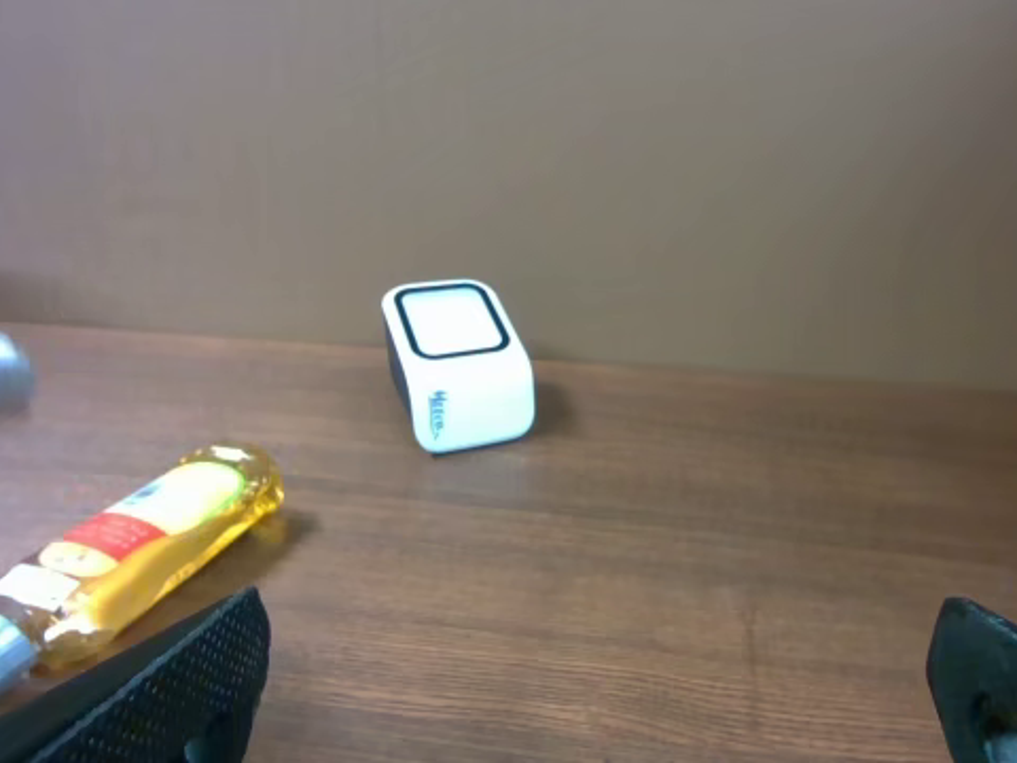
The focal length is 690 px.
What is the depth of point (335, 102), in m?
0.550
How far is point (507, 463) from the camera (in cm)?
47.4
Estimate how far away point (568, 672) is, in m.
0.317
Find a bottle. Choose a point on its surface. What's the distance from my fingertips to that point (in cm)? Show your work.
Where the fingertips would meet: at (598, 631), depth ≈ 9.5 cm
Bottle: at (94, 579), depth ≈ 30.4 cm
Ahead = object depth − fingertip depth = 30.4 − 9.5 = 20.9 cm
Right of the fingertips ≈ -22.5 cm
Down from the fingertips ≈ 5.5 cm
Straight-line distance = √(ahead² + right² + down²) = √(20.9² + (-22.5)² + 5.5²) = 31.2 cm
